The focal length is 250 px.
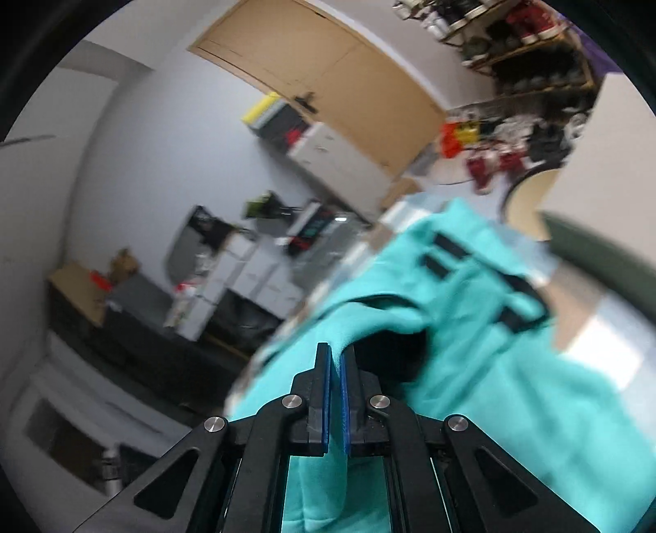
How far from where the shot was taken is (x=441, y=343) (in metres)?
0.192

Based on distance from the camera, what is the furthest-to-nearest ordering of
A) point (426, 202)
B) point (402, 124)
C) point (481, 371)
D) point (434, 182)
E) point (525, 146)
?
1. point (402, 124)
2. point (434, 182)
3. point (525, 146)
4. point (426, 202)
5. point (481, 371)

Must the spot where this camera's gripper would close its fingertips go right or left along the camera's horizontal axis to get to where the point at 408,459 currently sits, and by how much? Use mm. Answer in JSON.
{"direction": "right", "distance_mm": 19}

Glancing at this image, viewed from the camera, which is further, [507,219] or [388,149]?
[388,149]

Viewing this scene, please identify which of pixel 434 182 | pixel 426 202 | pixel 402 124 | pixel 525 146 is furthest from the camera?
pixel 402 124

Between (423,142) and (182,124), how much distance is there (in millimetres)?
1855

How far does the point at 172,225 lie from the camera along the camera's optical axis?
167.4 centimetres

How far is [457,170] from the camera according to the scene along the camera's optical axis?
1.153 metres

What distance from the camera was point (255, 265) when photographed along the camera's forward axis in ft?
4.882

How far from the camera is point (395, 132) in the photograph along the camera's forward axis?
63.59 inches

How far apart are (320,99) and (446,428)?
194.5 centimetres

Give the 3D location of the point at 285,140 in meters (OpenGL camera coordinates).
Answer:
(-0.287, 0.820, -1.263)

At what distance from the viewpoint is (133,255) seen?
1.705 m

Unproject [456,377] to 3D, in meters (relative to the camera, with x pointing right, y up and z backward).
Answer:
(0.089, -0.068, -0.162)

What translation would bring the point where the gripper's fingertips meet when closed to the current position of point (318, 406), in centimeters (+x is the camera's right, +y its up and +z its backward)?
(-0.7, -0.5, 4.9)

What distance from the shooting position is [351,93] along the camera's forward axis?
1.449 m

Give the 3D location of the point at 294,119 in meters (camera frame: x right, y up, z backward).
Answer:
(-0.236, 0.946, -1.215)

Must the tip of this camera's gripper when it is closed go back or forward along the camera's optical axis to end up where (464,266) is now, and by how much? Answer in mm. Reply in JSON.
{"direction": "forward", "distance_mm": 80}

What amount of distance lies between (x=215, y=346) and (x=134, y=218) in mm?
1295

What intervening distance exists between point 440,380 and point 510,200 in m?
0.487

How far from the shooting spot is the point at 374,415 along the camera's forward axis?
0.076 meters

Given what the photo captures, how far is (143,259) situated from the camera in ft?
5.705

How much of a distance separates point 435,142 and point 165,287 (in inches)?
99.91

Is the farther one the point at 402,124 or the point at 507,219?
the point at 402,124

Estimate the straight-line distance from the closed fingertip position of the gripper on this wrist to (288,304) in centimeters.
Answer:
154.6

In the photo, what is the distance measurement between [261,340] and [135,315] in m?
1.018

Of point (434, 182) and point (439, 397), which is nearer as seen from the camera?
point (439, 397)
